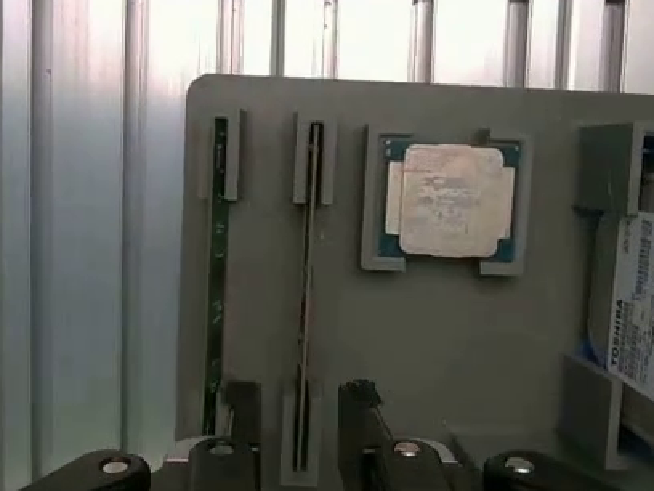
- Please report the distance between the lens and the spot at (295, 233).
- 25.1 centimeters.
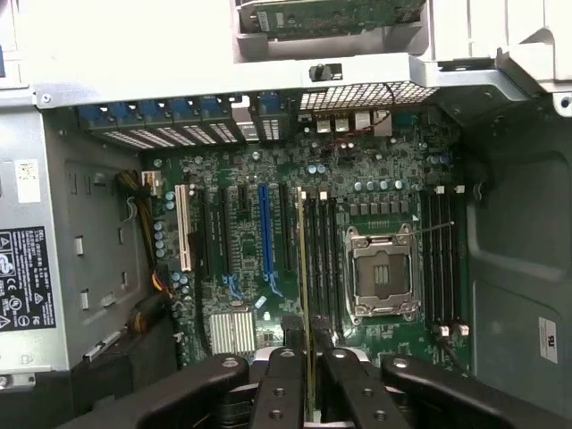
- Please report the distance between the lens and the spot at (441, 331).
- 34.7 centimeters.
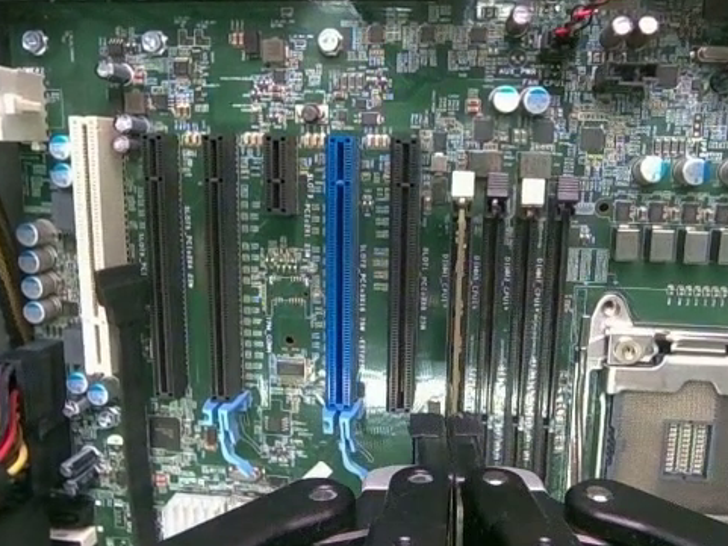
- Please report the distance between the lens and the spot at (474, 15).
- 17.7 centimeters.
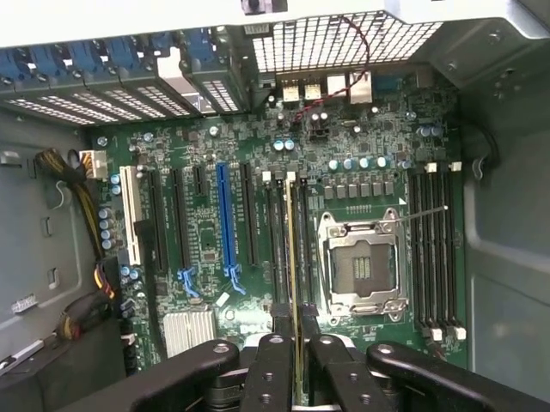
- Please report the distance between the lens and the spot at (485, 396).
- 7.8 centimeters.
